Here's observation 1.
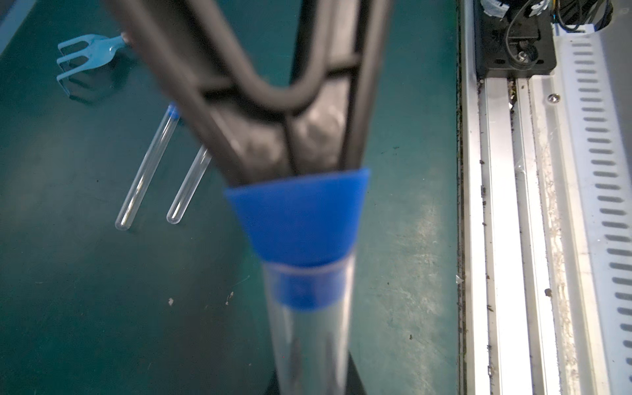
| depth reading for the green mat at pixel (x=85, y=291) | 8.9 inches |
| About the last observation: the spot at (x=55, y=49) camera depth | 13.1 inches |
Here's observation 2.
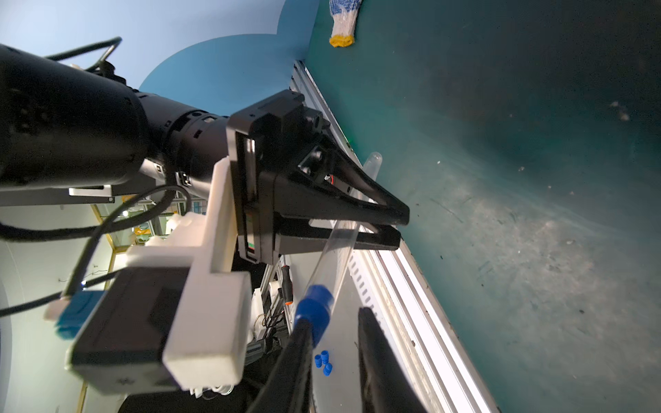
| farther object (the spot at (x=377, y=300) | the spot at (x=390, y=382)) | the spot at (x=377, y=300) |
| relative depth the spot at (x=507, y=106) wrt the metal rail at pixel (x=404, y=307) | -4.0 inches |
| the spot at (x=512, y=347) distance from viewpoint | 7.4 inches |
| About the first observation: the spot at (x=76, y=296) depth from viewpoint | 8.8 inches |
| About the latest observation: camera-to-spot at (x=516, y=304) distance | 7.3 inches |
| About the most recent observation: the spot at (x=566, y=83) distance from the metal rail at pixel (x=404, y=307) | 9.9 inches |
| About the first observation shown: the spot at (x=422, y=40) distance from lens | 10.4 inches |
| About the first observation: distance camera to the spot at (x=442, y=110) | 9.3 inches |
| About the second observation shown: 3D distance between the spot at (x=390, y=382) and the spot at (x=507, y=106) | 8.2 inches |
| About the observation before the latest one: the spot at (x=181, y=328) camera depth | 8.1 inches |
